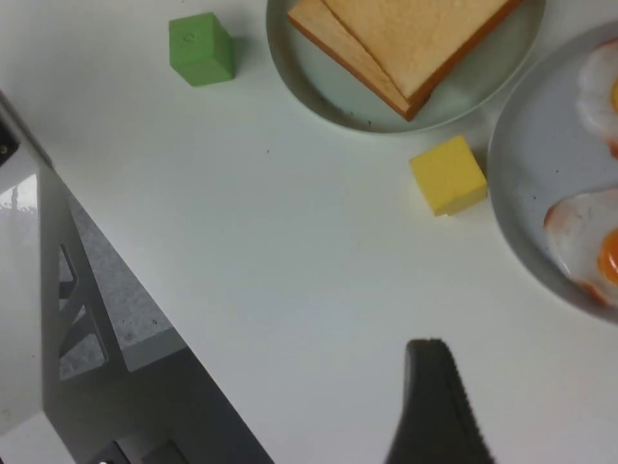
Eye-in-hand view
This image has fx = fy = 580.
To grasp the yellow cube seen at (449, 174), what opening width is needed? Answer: 1.4 inches
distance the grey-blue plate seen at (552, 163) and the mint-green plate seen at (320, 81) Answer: 6.5 inches
